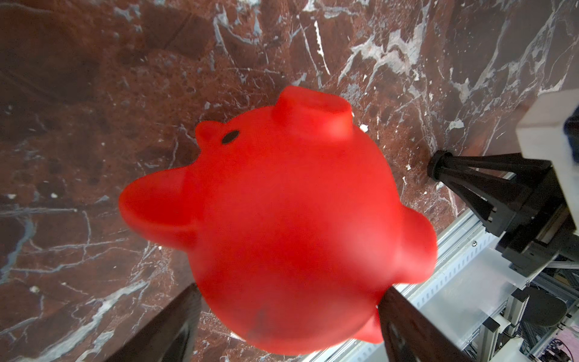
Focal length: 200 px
Depth check: which is nearer the camera, the spot at (518, 257) or the red piggy bank at (282, 220)? the red piggy bank at (282, 220)
hey which is further back, the spot at (526, 317) or the spot at (401, 231) the spot at (526, 317)
The spot at (504, 42) is how far from the camera? 21.1 centimeters
I want to know how far the spot at (372, 260) is from the camera. 7.2 centimeters
